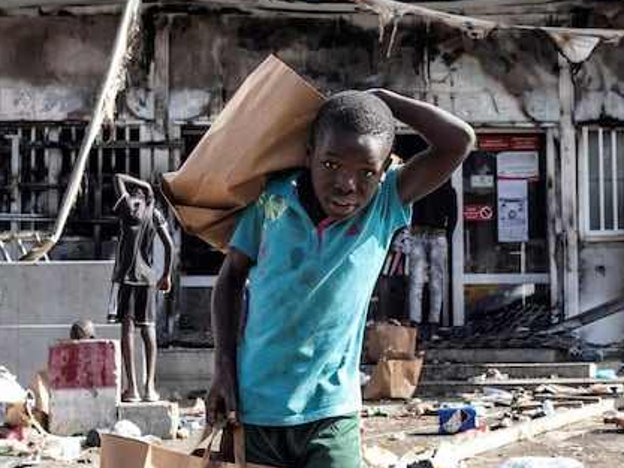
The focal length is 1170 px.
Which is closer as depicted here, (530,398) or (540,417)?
(540,417)

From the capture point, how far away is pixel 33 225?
580 inches

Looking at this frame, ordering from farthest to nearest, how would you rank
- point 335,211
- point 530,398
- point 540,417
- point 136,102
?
point 136,102 → point 530,398 → point 540,417 → point 335,211

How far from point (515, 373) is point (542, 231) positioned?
10.1 ft

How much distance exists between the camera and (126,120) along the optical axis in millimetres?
14670

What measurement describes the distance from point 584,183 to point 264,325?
12458 mm

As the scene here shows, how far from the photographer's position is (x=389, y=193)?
9.97ft

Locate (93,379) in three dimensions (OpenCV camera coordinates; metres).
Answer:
(-1.61, 1.07, 8.56)

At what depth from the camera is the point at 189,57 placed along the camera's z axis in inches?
584

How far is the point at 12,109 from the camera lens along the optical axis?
14708 mm

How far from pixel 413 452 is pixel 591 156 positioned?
8241 mm

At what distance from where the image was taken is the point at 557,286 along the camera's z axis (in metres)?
14.8

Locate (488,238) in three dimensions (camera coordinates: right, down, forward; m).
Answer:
(2.28, 0.06, 15.08)

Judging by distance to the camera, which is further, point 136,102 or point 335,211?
point 136,102

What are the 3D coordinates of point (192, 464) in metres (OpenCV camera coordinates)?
(-0.28, 0.54, 2.72)

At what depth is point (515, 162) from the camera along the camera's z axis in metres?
15.1

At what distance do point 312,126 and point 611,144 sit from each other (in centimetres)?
1250

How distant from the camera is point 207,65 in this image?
1481cm

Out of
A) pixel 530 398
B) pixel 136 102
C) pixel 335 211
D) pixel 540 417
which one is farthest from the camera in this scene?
pixel 136 102

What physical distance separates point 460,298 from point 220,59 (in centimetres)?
431

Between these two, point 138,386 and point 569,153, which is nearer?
point 138,386

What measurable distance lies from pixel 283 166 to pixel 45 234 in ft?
35.9

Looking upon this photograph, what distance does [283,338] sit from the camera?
9.33ft
